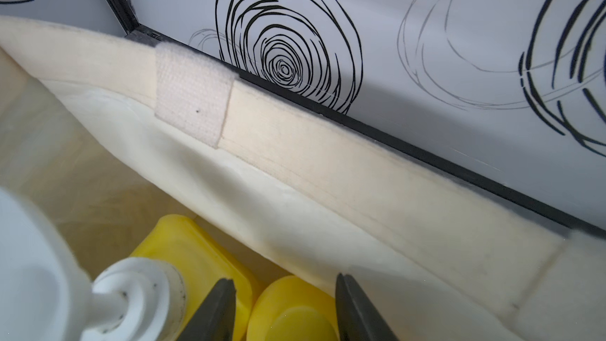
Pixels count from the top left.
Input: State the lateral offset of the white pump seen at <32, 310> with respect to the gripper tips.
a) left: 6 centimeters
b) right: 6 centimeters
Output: a) left: 6 centimeters
